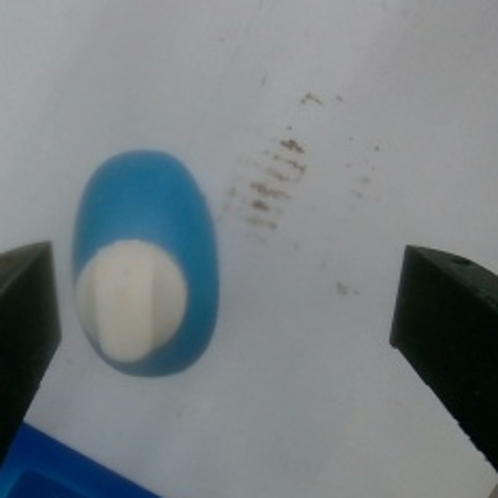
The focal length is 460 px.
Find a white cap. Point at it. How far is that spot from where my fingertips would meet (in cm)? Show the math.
Where the fingertips would meet: at (220, 286), depth: about 11.4 cm
White cap: at (133, 286), depth: about 13.0 cm
Forward = object depth - fingertip depth = 13.0 - 11.4 = 1.6 cm
Right of the fingertips: about -2.3 cm
Down from the fingertips: about 0.1 cm
Straight-line distance = sqrt(forward^2 + right^2 + down^2) = sqrt(1.6^2 + (-2.3)^2 + 0.1^2) = 2.8 cm
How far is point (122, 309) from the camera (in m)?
0.13
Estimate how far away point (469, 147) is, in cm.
30.4
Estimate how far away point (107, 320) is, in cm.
12.9
